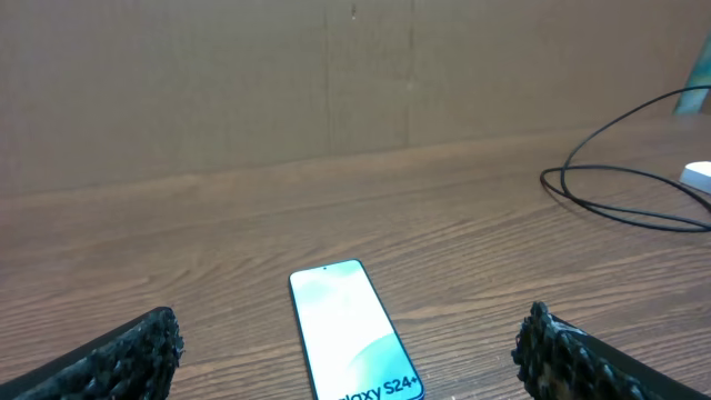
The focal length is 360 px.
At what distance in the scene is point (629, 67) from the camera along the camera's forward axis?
73.7 cm

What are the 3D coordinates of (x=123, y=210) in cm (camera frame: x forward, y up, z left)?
(48.6, -1.3, 31.5)

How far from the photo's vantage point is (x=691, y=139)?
0.687m

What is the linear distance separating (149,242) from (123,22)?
289mm

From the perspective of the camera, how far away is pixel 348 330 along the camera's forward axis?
297 mm

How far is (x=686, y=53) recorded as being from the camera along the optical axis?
76.7cm

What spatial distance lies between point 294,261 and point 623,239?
37.6 cm

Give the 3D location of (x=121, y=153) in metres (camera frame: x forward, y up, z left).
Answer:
(0.532, 0.070, 0.349)

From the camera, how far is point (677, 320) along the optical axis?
311 millimetres

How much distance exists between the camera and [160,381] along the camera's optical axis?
3.41 inches

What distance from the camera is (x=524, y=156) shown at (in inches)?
24.50

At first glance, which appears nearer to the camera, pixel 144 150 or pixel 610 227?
pixel 610 227

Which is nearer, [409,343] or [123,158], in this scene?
[409,343]

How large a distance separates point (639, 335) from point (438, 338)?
168mm

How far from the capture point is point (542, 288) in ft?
1.138

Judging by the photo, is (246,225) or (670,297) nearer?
(670,297)

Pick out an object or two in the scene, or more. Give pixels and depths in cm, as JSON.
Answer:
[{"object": "plain tan wall", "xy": [222, 90], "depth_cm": 53.4}]

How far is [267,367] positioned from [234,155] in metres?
0.388
